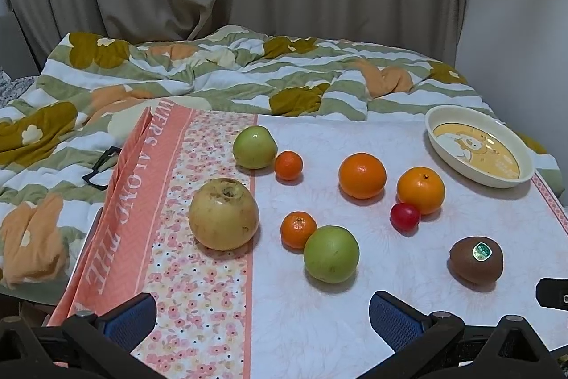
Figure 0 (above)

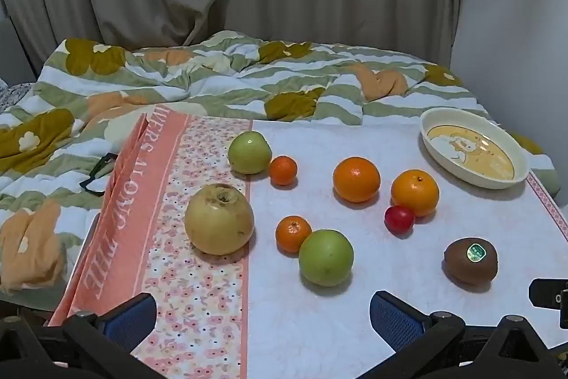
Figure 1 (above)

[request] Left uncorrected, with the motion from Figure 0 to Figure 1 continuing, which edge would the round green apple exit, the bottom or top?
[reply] bottom
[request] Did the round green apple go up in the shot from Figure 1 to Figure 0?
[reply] yes
